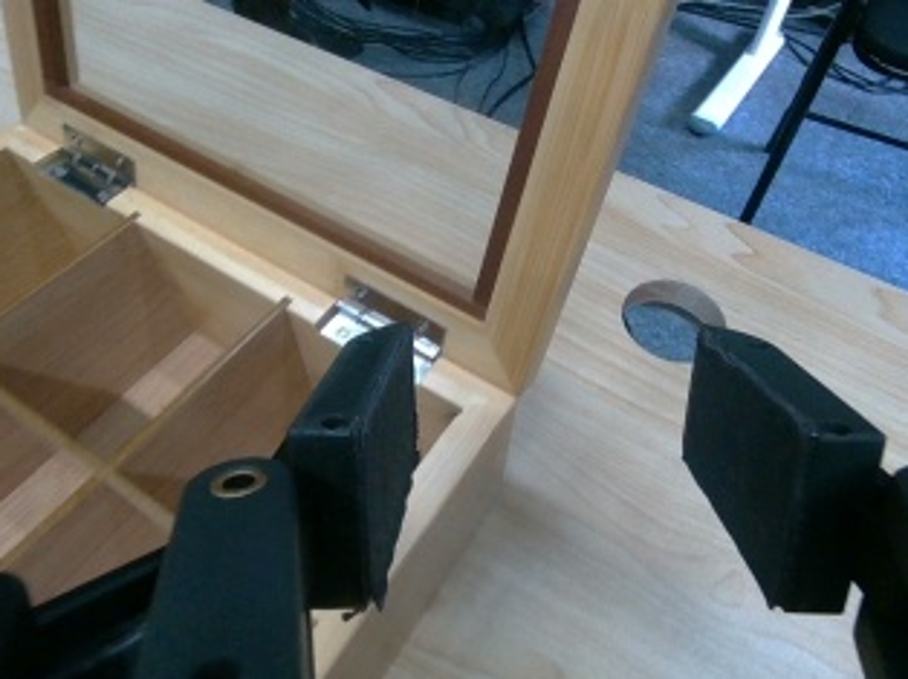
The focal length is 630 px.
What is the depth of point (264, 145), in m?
0.209
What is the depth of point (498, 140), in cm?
18.1
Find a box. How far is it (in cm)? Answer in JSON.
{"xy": [232, 200], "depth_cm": 20.8}
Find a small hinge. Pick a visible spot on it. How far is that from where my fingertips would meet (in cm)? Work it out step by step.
Where the fingertips would meet: pixel (540, 382), depth: about 11.2 cm
Small hinge: pixel (85, 166), depth: about 23.3 cm
Forward = object depth - fingertip depth = 23.3 - 11.2 = 12.1 cm
Right of the fingertips: about -16.0 cm
Down from the fingertips: about -7.4 cm
Distance = sqrt(forward^2 + right^2 + down^2) = sqrt(12.1^2 + (-16.0)^2 + (-7.4)^2) = 21.4 cm
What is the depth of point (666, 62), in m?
1.555
